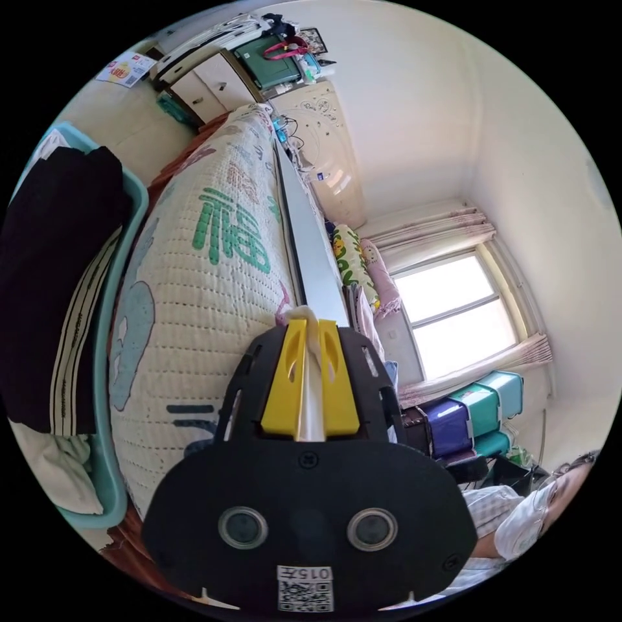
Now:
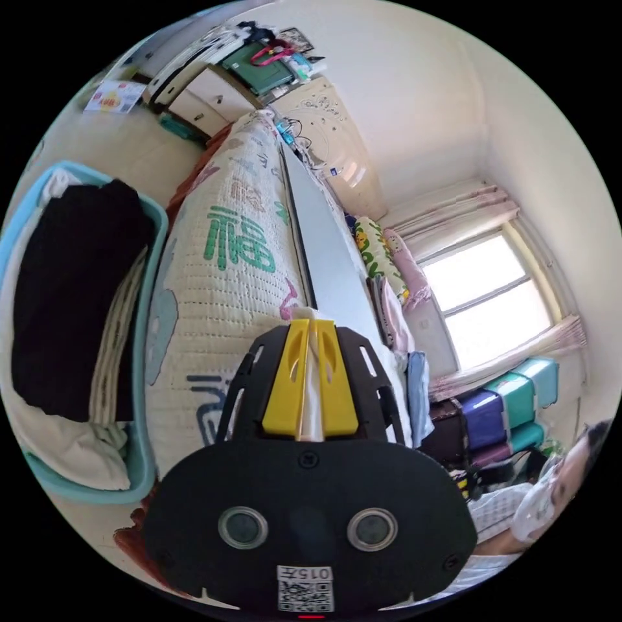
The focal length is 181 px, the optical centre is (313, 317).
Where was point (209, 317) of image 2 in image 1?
[197, 324]
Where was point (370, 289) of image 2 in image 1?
[345, 296]
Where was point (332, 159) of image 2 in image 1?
[320, 164]
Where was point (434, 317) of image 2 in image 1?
[402, 328]
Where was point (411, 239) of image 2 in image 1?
[386, 251]
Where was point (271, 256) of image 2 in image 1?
[265, 254]
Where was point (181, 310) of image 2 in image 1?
[158, 311]
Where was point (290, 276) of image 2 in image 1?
[283, 280]
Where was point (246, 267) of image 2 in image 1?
[241, 263]
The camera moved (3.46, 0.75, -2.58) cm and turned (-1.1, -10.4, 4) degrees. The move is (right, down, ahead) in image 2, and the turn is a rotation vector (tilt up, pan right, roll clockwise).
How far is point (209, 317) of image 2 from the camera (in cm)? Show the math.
Same point in image 1: (197, 324)
Lens distortion: too large to triangulate
Depth: about 14.4 cm
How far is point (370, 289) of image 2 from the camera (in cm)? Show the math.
Same point in image 1: (345, 296)
Lens distortion: small
Corrected for the turn = (345, 296) rotated by (1.1, 10.4, -4) degrees = (379, 288)
Disparity in x = 379 - 370 = 9 px, too small to triangulate
Depth: about 103.2 cm
